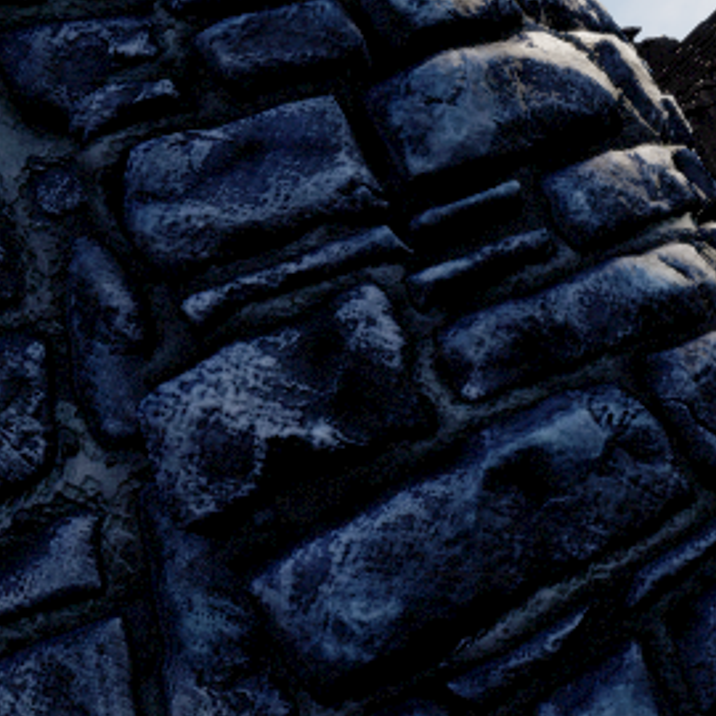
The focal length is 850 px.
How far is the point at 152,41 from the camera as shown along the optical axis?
86.0 inches

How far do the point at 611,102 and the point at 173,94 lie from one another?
4.10 ft

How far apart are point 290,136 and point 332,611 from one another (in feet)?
3.73

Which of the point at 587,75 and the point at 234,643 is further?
the point at 587,75

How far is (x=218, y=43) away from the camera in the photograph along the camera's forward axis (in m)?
2.16

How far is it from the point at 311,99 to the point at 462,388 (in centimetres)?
82

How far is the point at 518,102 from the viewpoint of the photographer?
238cm

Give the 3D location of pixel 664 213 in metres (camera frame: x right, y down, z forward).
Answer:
(0.82, -0.39, 2.50)

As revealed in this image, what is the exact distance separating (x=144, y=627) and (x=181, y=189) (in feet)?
3.20

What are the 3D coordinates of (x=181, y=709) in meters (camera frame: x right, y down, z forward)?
(-0.36, 0.71, 1.64)

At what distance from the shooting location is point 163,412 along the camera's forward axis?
1.80 meters

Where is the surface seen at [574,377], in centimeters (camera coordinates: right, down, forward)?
(51, 6, 214)

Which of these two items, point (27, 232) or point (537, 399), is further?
point (537, 399)

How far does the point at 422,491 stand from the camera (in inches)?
71.6

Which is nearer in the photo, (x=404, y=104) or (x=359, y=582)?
(x=359, y=582)

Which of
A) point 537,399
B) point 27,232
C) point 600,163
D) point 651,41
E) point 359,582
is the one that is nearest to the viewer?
point 359,582

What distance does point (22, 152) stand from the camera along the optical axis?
1941mm

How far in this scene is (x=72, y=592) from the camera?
1626mm

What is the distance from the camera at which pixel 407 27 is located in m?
2.38

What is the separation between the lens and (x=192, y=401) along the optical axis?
1801 mm

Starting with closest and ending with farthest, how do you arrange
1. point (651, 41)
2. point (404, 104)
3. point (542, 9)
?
point (404, 104) → point (542, 9) → point (651, 41)

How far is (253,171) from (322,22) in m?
0.52

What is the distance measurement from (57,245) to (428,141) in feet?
3.14
